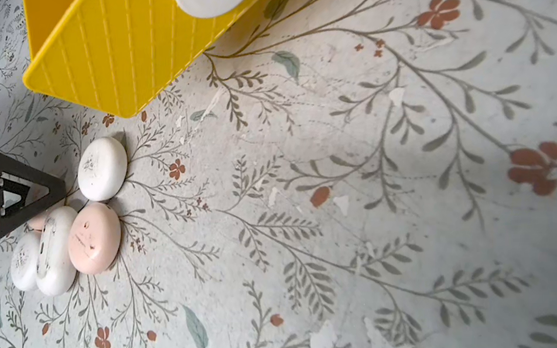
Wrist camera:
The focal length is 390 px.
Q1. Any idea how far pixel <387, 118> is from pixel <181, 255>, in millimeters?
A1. Approximately 137 millimeters

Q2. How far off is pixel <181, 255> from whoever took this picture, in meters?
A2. Approximately 0.248 meters

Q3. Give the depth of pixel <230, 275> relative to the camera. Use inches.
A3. Approximately 9.0 inches

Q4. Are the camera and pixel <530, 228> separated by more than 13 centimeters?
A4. Yes

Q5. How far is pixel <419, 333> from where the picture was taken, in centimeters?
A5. Approximately 18.2 centimeters

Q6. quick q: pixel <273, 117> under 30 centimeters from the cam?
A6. Yes

